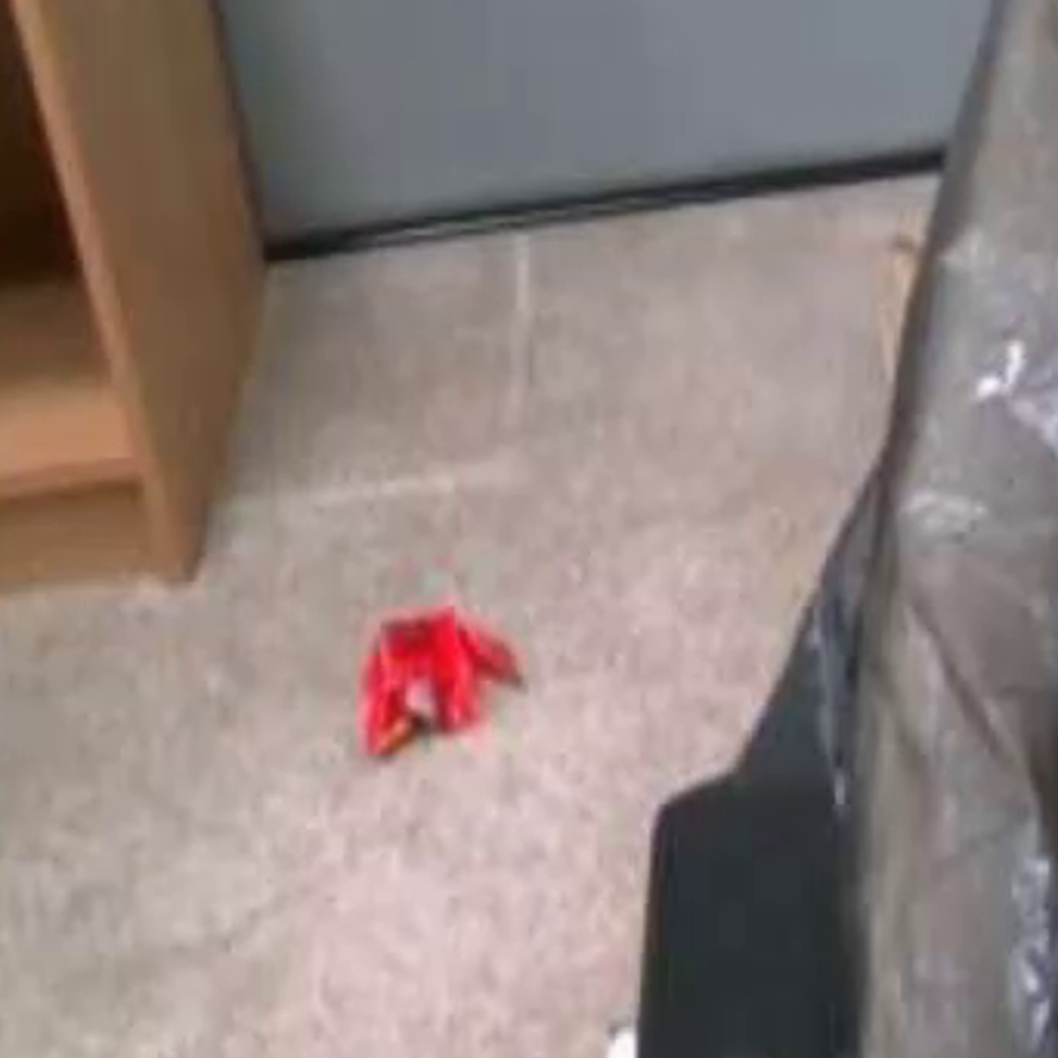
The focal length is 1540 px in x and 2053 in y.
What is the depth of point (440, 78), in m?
1.14
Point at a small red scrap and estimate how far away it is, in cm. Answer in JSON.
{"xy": [428, 669], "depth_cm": 82.9}
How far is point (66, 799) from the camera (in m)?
0.81
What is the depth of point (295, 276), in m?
1.18
